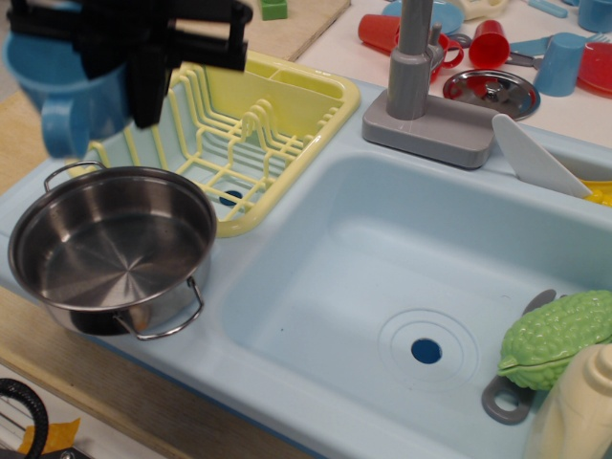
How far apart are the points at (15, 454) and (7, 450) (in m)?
0.005
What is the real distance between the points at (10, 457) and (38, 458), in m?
0.013
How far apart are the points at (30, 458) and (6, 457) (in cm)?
1.1
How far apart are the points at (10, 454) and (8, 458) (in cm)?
0.2
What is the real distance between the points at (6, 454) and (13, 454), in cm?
0.3
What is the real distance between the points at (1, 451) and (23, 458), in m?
0.011
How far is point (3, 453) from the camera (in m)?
0.258
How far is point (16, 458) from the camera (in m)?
0.256
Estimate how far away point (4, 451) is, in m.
0.258
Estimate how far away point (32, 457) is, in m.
0.256
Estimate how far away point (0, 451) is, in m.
0.258
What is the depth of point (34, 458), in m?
0.256
